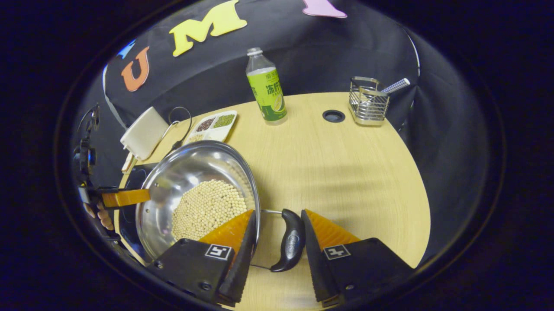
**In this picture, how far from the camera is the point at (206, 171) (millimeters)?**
238 millimeters.

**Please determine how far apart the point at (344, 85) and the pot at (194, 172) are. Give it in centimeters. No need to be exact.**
65 centimeters.

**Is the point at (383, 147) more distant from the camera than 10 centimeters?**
Yes.

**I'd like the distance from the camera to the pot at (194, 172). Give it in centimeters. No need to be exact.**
24 centimeters.

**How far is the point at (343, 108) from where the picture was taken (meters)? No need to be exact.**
0.34 meters.

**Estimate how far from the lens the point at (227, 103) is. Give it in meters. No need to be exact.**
0.59 meters.

